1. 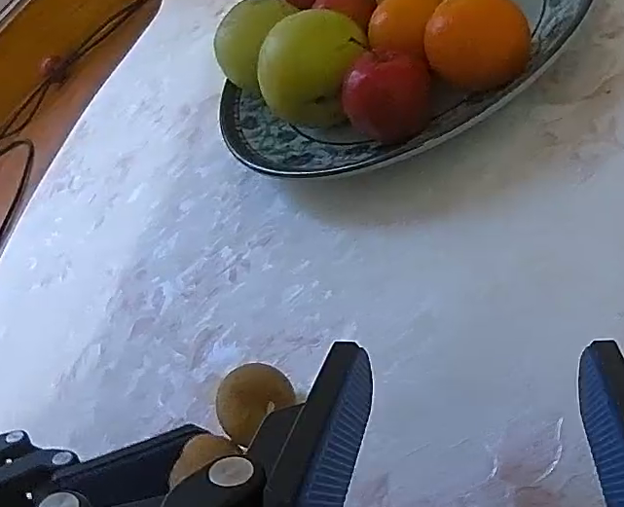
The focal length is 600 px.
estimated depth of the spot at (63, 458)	17 cm
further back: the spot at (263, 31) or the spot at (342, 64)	The spot at (263, 31)
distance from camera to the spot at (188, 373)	22 cm
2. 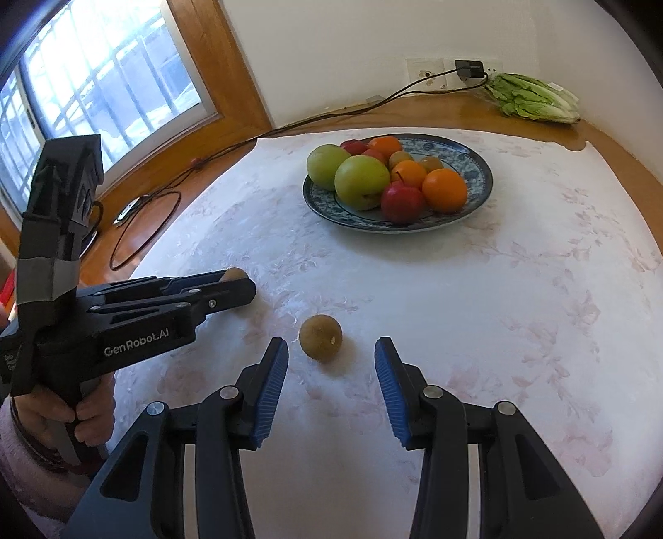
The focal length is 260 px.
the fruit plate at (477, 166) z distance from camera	20 cm
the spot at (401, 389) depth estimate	8 cm
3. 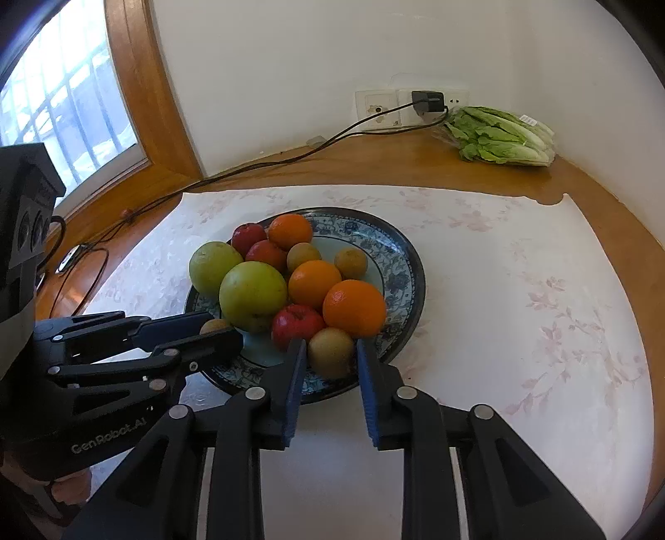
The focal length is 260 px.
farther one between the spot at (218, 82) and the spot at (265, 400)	The spot at (218, 82)
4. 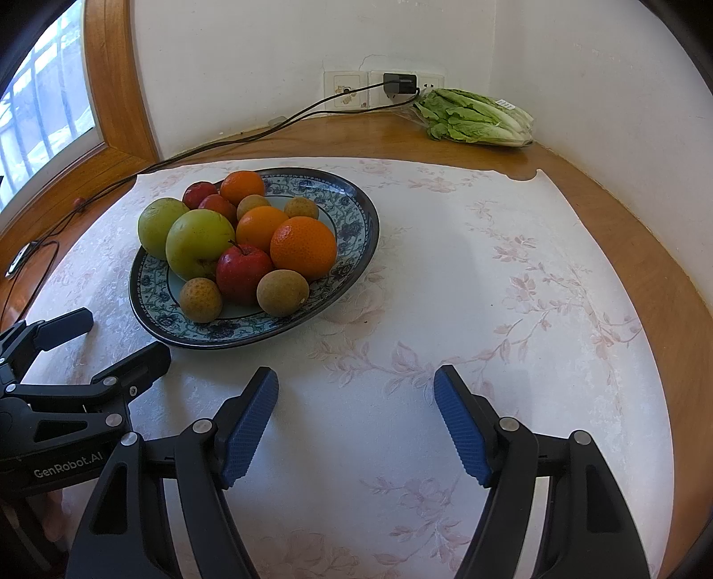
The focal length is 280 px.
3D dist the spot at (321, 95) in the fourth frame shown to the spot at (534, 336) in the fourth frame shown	53 cm
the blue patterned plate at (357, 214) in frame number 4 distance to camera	18 cm
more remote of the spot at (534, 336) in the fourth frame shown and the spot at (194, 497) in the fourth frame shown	The spot at (534, 336) in the fourth frame shown
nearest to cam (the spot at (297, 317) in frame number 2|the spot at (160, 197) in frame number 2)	The spot at (297, 317) in frame number 2
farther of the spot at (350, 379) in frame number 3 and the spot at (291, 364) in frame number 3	The spot at (350, 379) in frame number 3
